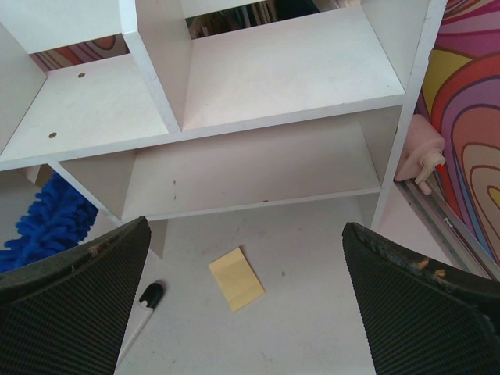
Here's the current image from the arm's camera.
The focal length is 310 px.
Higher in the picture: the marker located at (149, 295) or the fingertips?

the fingertips

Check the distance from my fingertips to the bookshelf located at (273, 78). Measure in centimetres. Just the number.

17.5

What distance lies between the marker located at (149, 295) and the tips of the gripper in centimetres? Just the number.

34.0

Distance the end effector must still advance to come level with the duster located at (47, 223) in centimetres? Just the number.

9.5

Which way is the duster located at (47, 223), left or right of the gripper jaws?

left

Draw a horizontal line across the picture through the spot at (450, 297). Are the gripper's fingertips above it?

yes

